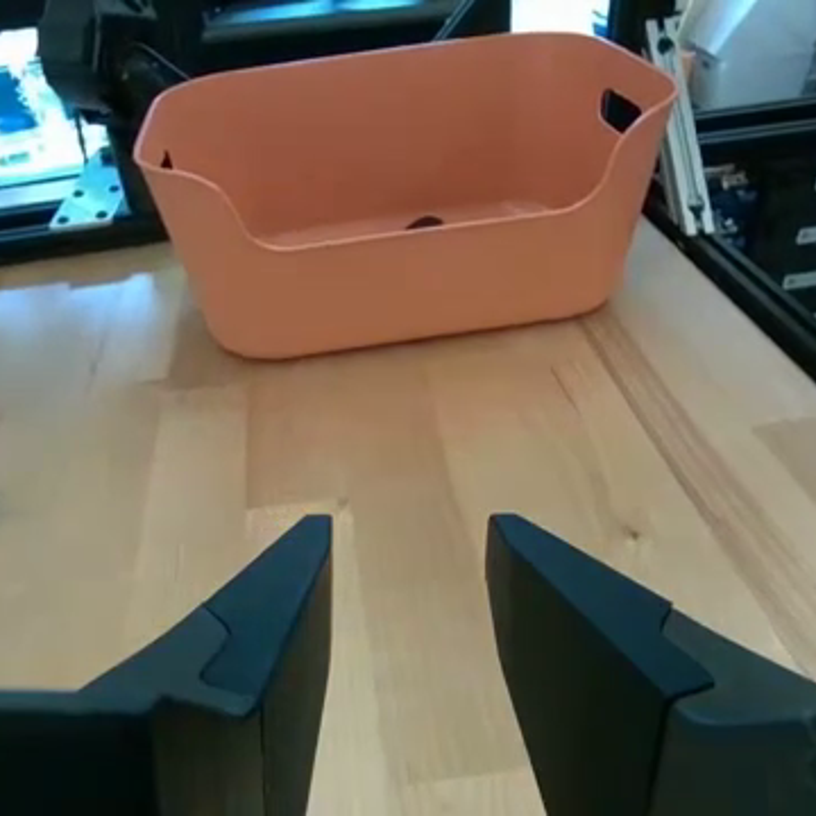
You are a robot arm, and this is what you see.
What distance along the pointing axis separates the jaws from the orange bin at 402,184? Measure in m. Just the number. 0.447
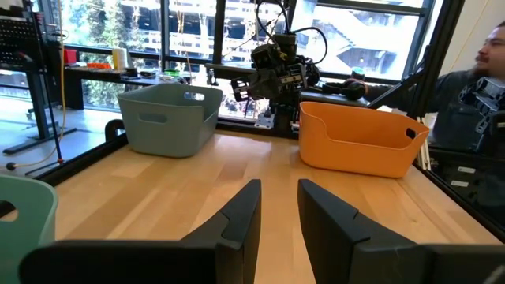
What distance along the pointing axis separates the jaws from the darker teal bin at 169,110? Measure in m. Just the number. 0.395
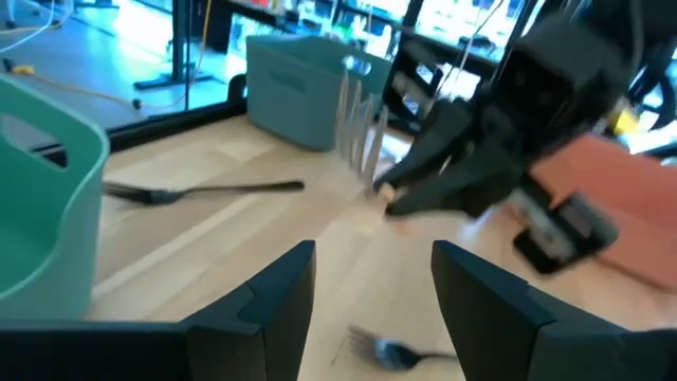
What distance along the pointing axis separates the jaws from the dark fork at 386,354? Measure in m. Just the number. 0.101
